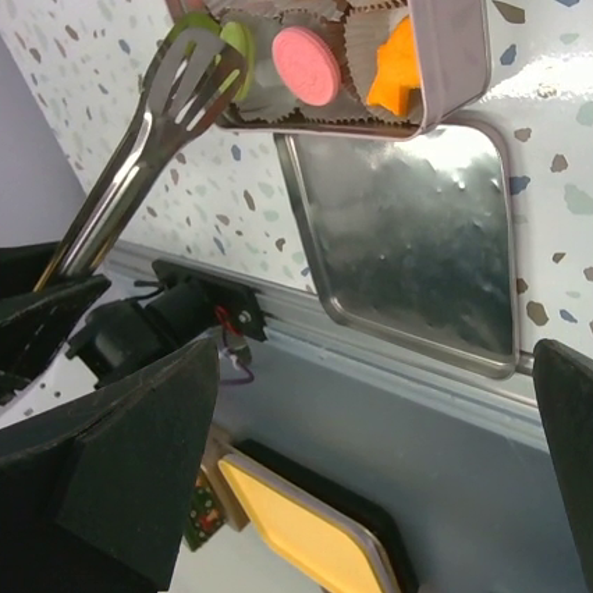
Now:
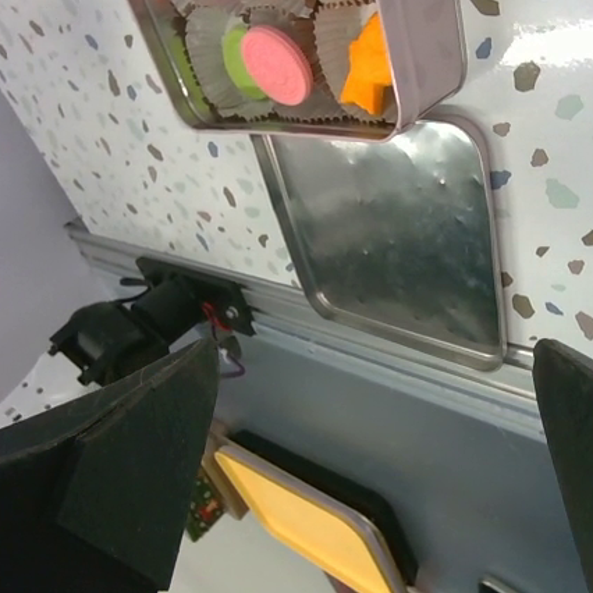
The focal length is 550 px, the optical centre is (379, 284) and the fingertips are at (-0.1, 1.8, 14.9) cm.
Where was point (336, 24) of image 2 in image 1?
[365, 28]
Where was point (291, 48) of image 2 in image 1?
[322, 48]
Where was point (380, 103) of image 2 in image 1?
[406, 105]
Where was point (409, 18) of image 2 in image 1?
[438, 23]
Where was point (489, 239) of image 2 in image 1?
[506, 245]
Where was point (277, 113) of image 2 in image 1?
[303, 114]
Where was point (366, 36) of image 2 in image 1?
[395, 41]
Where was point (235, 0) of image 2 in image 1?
[269, 4]
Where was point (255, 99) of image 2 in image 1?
[281, 101]
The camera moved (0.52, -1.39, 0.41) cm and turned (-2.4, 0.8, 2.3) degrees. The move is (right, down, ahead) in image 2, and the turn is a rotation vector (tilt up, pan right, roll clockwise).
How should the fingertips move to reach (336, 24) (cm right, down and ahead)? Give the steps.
Same point in image 1: (365, 28)
Lens distortion: small
Without the rotation = (365, 28) rotated by (2.4, -0.8, -2.3) degrees = (346, 0)
Disparity in y = 0 − 24 = -24 px
Pixels from centre = 0 − 284 = -284 px
Depth = (focal length × move down − pixels from centre × move ahead) ÷ disparity = (550 × (-1.39) − (-284) × 0.41) ÷ (-24) = (-764.5 − (-116.44)) ÷ (-24) = -648.06 ÷ (-24) = 27.0 cm
Right of the camera ≈ -2.2 cm
Down from the camera ≈ -12.9 cm
From the fingertips = (right, down, depth) − fingertips = (-2.2, -12.9, 27.0) − (-0.1, 1.8, 14.9) = (-2.1, -14.7, 12.1) cm
If I closed now, would that point be between the fingertips? no
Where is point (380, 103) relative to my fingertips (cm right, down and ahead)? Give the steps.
Same point in image 1: (406, 105)
Lens distortion: small
Without the rotation = (406, 105) rotated by (2.4, -0.8, -2.3) degrees = (391, 78)
Disparity in y = 78 − 103 = -25 px
Pixels from centre = 78 − 284 = -206 px
Depth = (focal length × move down − pixels from centre × move ahead) ÷ disparity = (550 × (-1.39) − (-206) × 0.41) ÷ (-25) = (-764.5 − (-84.46)) ÷ (-25) = -680.04 ÷ (-25) = 27.2 cm
Right of the camera = (x − centre x) × depth ÷ focal length = (380 − 379) × 27.2 ÷ 550 = 0.0 cm
Down from the camera = (y − centre y) × depth ÷ focal length = (103 − 284) × 27.2 ÷ 550 = -9.0 cm
From the fingertips = (right, down, depth) − fingertips = (0.0, -9.0, 27.2) − (-0.1, 1.8, 14.9) = (0.1, -10.8, 12.3) cm
If I closed now, would that point be between the fingertips? no
